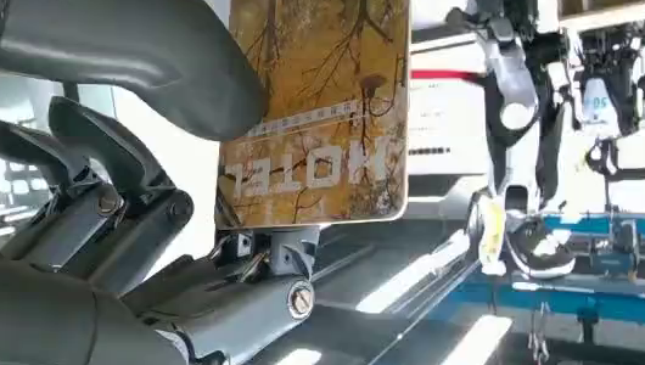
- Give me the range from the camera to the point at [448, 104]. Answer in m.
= 7.674
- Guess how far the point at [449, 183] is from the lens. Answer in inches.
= 308.7
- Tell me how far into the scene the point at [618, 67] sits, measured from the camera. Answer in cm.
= 392.0
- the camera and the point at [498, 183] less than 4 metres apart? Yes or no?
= yes
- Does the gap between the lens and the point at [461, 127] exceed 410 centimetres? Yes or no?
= yes
